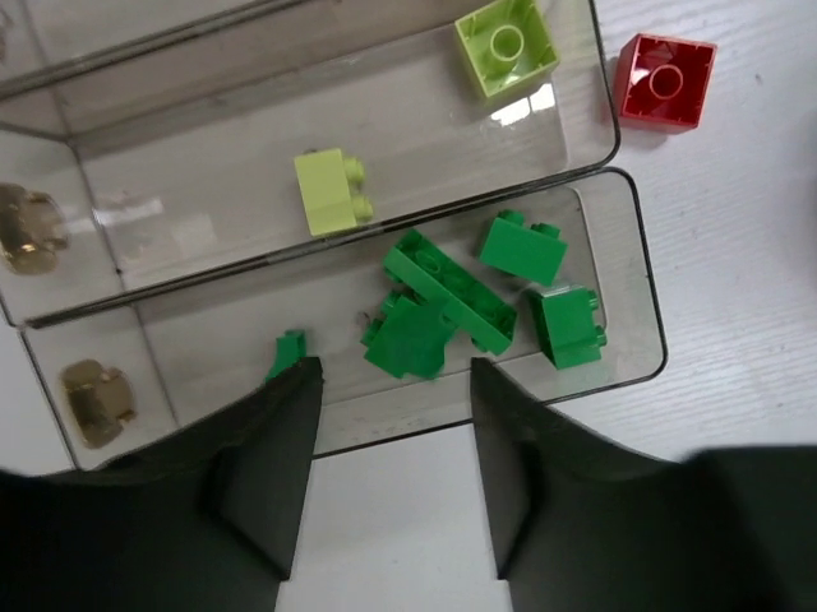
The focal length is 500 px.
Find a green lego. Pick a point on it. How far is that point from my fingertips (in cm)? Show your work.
Where the fingertips would meet: pixel (392, 367), depth ≈ 14.9 cm
Green lego: pixel (329, 177), depth ≈ 19.6 cm
Forward = object depth − fingertip depth = 19.6 − 14.9 = 4.7 cm
Right of the fingertips ≈ -2.6 cm
Down from the fingertips ≈ -6.9 cm
Total distance = √(forward² + right² + down²) = √(4.7² + (-2.6)² + (-6.9)²) = 8.7 cm
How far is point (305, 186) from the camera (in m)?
0.20
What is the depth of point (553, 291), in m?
0.22
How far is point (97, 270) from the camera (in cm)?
23.3
